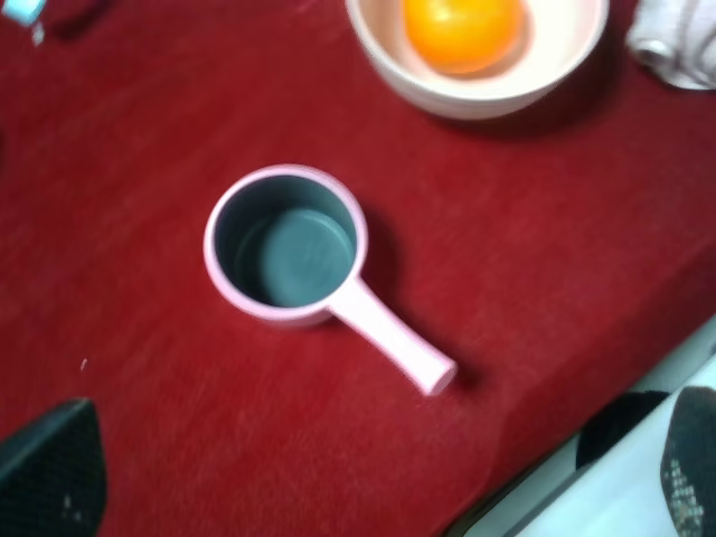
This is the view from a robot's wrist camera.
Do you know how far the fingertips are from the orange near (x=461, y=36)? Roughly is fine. I estimate 34 cm.
